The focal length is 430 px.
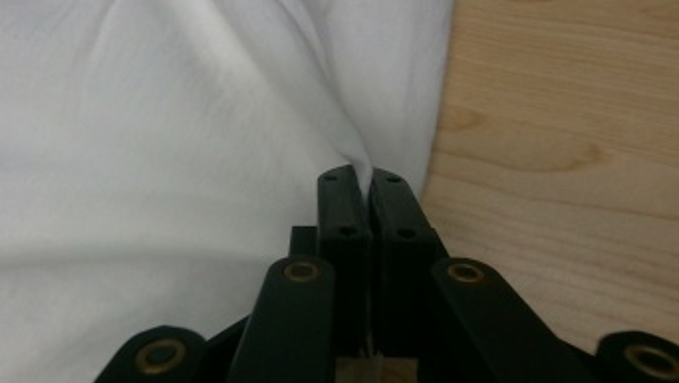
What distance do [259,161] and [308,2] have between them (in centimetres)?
6.3

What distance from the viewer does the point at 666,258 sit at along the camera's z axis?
11.1cm

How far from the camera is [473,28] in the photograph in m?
0.143

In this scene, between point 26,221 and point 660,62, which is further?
point 660,62

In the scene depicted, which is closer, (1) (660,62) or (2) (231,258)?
(2) (231,258)

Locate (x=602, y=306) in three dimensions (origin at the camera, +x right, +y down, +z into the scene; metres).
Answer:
(0.063, 0.027, 0.107)

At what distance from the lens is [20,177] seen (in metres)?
0.113

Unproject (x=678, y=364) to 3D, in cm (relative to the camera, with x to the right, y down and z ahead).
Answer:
(4.3, 2.2, 5.7)

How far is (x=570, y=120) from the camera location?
12.8cm

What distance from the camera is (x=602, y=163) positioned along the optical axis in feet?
0.401

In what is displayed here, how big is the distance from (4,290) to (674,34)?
20.3cm

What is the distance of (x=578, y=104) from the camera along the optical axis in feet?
0.428

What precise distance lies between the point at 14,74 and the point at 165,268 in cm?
9.5

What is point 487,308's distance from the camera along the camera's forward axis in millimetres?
62

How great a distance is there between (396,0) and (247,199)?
0.081 m

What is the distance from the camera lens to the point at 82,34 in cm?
14.3
